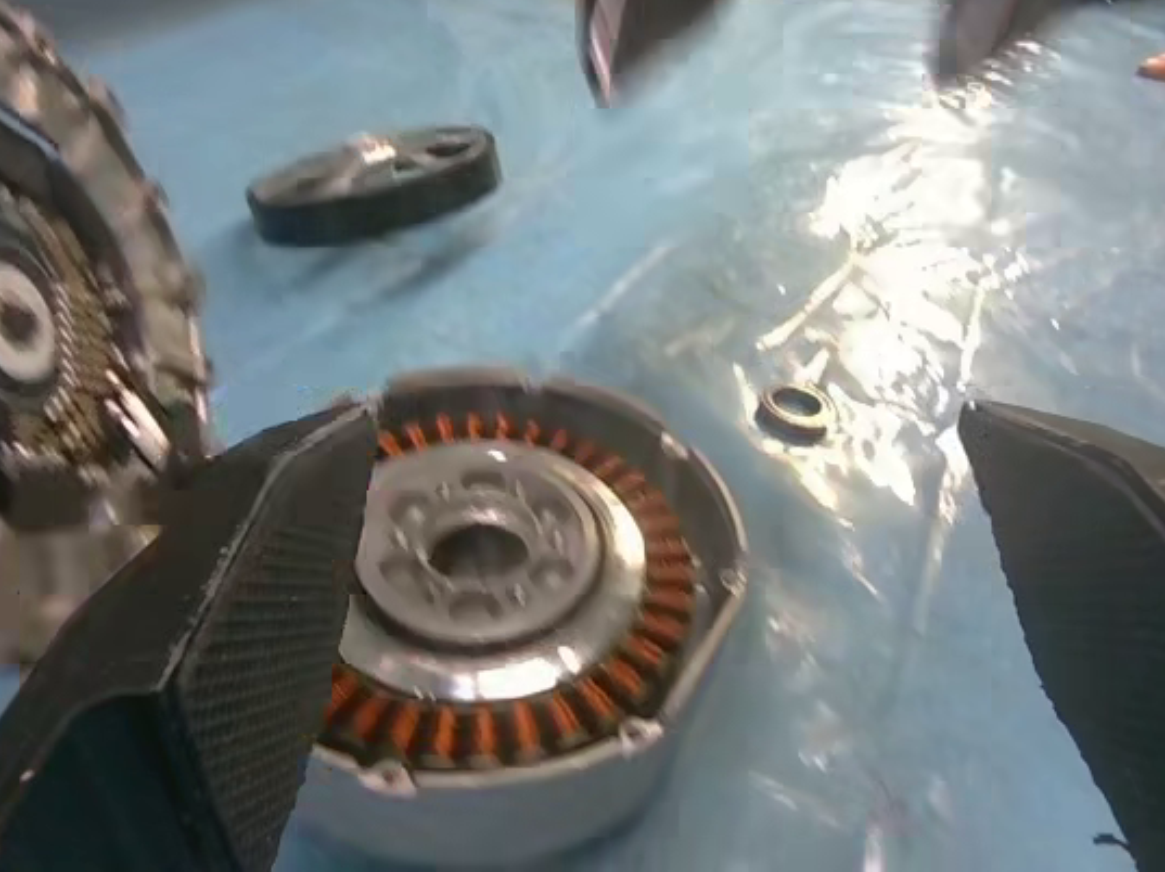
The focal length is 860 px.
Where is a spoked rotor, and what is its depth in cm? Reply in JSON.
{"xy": [369, 185], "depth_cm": 25.5}
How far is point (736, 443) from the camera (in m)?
0.204
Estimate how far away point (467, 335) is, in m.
0.233
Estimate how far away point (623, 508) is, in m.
0.148
